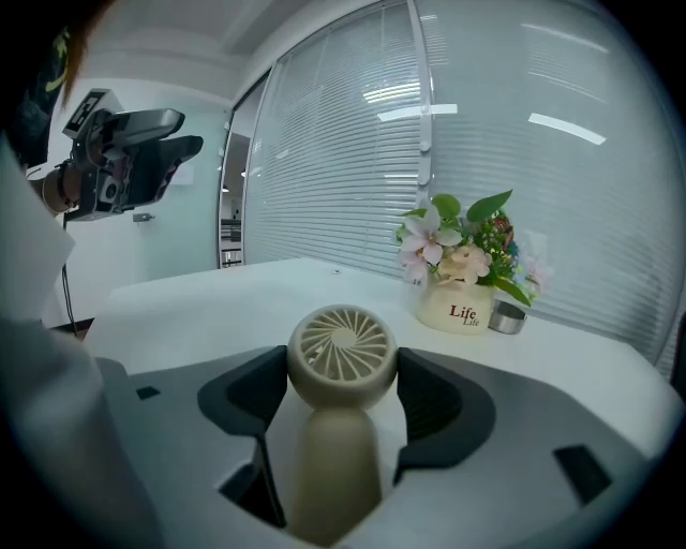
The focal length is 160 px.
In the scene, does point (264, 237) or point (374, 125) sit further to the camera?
point (264, 237)

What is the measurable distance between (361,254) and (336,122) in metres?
0.54

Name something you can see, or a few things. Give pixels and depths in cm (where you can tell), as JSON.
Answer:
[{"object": "small metal cup", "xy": [506, 318]}, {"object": "fan", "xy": [343, 349], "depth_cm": 8.1}]

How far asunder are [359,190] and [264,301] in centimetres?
44.2

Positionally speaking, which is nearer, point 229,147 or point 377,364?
point 377,364

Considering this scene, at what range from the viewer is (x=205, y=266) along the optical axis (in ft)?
4.76

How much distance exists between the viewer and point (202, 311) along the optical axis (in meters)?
0.19

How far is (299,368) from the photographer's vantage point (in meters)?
0.07

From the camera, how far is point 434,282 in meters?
0.20

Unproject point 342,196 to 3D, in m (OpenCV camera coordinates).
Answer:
(-0.002, -0.261, 0.540)

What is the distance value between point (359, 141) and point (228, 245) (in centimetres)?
217.2

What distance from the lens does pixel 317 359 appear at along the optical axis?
76mm

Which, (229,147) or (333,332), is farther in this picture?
(229,147)

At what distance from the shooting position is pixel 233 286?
0.29 m

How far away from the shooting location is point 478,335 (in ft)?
0.65

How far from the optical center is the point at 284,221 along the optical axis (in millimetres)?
732

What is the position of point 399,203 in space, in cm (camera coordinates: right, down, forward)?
(16.2, -19.5, 43.3)

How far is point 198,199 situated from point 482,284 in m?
2.12
